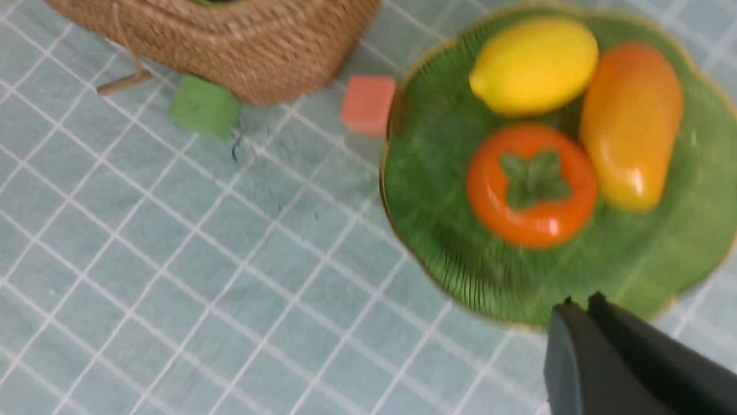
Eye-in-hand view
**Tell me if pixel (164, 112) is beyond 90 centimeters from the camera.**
Nope.

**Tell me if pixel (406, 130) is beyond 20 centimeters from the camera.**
Yep.

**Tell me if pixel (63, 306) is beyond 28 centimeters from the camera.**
Yep.

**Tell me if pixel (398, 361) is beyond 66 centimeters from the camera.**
Nope.

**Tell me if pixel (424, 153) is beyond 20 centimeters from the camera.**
Yep.

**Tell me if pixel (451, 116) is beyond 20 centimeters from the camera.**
Yep.

